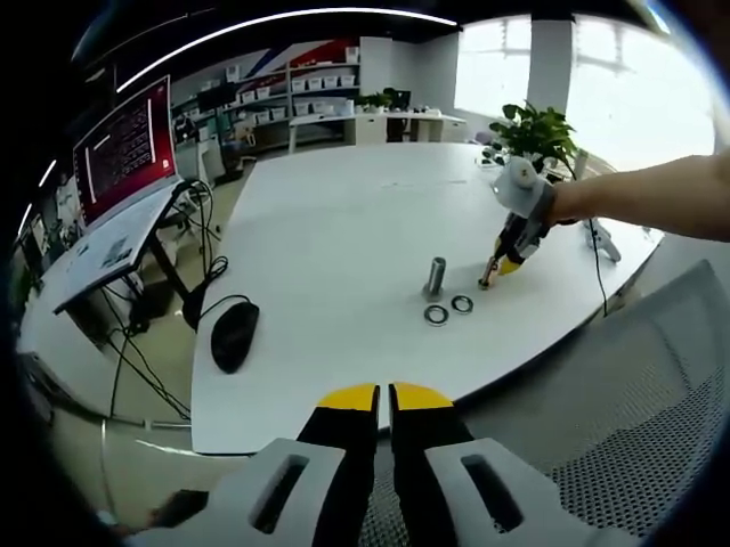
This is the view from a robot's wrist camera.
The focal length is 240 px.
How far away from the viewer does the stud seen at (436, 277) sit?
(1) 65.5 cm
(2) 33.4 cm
2
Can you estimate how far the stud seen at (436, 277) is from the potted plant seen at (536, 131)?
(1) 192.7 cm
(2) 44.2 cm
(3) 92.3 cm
3
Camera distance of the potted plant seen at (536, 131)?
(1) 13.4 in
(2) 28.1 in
2
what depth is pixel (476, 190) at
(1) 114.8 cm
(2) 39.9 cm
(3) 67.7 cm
3
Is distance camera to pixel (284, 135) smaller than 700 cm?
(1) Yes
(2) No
1
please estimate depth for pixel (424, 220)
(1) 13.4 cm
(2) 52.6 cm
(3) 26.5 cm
2
